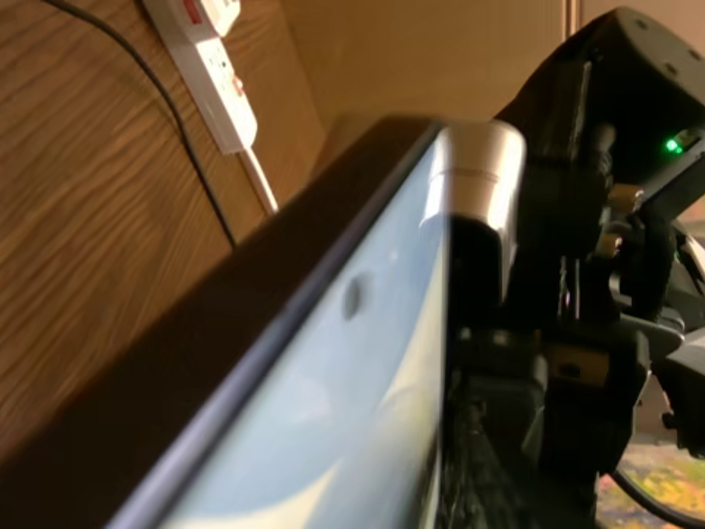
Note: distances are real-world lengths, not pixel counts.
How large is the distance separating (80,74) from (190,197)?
11.7 cm

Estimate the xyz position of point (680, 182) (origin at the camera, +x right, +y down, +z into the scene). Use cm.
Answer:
(12.2, -3.0, 16.6)

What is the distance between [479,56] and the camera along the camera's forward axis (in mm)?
782

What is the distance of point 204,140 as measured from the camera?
0.427 metres

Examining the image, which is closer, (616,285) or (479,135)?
(479,135)

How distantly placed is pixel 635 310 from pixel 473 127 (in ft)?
0.484

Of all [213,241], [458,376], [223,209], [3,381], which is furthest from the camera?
[223,209]

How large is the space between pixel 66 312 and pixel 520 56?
77.3cm

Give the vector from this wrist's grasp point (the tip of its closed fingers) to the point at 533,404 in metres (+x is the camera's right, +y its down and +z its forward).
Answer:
(0.039, 0.002, 0.023)

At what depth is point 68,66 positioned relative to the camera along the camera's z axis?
28.7 centimetres

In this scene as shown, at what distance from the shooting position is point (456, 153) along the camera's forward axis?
0.090m

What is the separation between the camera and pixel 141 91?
1.155 feet

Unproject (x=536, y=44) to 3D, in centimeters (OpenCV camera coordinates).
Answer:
(30.6, -36.4, 76.5)

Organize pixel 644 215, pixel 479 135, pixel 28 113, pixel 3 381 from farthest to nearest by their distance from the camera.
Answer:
pixel 28 113 > pixel 3 381 > pixel 644 215 > pixel 479 135

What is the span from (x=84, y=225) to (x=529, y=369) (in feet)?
0.834

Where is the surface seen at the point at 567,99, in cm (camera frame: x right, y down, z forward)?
(6.7, -5.2, 14.3)

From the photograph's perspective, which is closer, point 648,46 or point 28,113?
point 648,46

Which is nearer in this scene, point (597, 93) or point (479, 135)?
point (479, 135)

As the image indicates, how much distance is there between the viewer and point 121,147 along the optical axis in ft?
1.046

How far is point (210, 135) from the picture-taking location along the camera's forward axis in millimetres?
440

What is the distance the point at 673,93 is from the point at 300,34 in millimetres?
732

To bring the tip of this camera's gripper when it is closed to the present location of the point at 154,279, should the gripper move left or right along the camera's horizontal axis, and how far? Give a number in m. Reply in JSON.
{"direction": "left", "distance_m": 0.138}

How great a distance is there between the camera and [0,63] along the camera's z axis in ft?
0.803

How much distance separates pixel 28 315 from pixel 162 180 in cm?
14.9

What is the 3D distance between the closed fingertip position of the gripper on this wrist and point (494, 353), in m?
0.050

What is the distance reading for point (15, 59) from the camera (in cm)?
25.4
